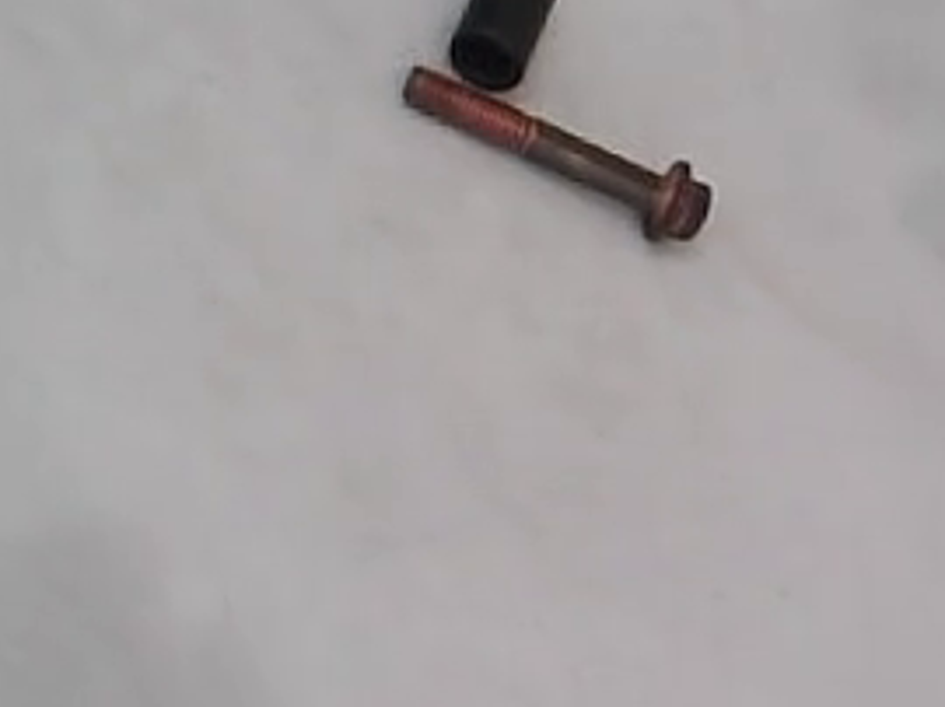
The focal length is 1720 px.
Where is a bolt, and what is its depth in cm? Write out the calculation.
Pixel: (670, 201)
Edge pixels: (410, 72), (705, 219)
Span in the image = sqrt((705 - 410)^2 + (219 - 72)^2) = 330 px
True span ≈ 7.3 cm
Depth = focal length * true span / span in the image = 1720 * 7.3 / 330 = 38.0 cm
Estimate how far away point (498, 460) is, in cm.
35.6
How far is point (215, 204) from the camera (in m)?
0.341
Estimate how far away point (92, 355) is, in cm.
31.6
